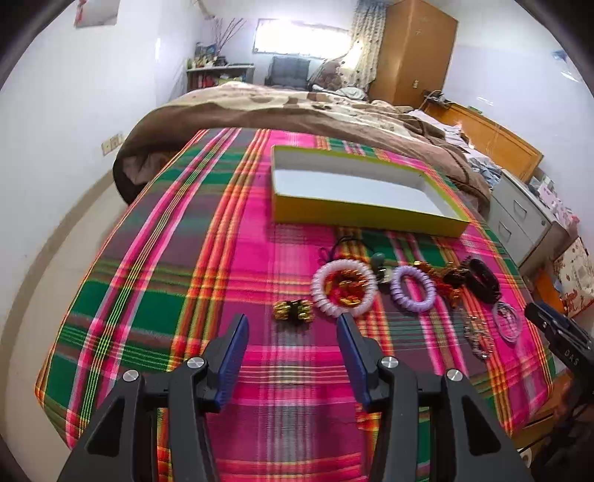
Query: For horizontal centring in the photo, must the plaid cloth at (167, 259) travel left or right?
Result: Right
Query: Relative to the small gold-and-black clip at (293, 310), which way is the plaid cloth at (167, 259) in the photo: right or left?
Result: Left
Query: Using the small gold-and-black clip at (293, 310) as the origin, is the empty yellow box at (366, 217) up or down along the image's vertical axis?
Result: Up
